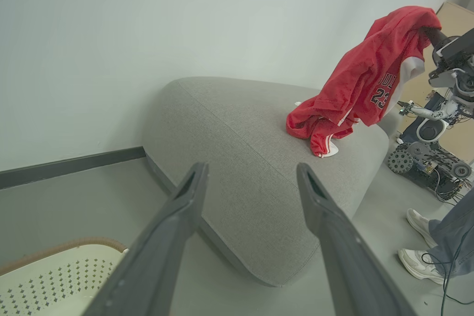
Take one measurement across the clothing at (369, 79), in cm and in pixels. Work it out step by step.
Physical span ~ 13.0 cm
Edges: (344, 56), (395, 103)
Span in the image = sqrt((395 - 344)**2 + (103 - 56)**2) = 69 px
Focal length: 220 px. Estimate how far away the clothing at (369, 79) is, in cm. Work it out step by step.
Depth = focal length * physical span / span in the image = 220 * 13.0 / 69 = 41.4 cm
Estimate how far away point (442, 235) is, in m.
0.875
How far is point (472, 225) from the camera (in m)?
0.730
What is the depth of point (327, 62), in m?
1.228
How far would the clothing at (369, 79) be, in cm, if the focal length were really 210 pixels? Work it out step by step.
Depth = focal length * physical span / span in the image = 210 * 13.0 / 69 = 39.6 cm
